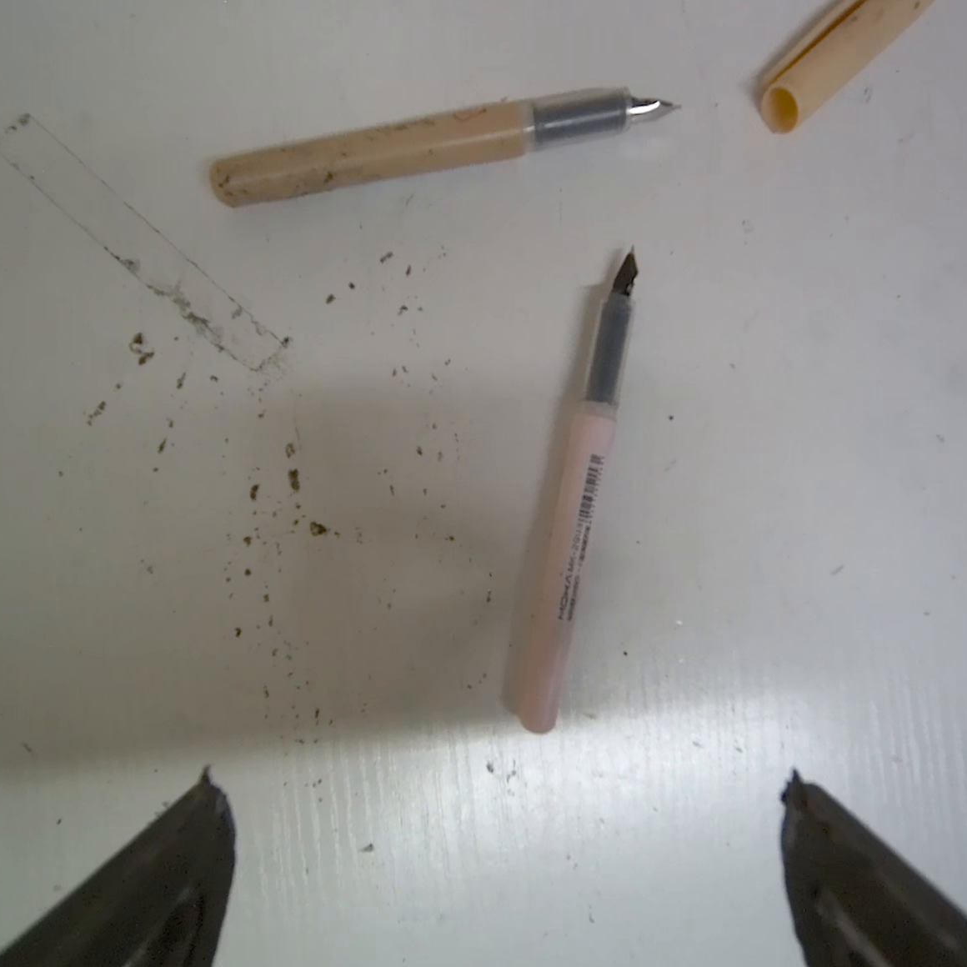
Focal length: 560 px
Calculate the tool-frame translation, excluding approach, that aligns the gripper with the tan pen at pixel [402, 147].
26 mm to the left, 99 mm up
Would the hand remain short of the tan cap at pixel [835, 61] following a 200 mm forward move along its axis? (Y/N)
N
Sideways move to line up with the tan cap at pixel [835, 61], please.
93 mm to the right
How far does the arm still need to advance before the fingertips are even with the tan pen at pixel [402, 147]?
about 106 mm
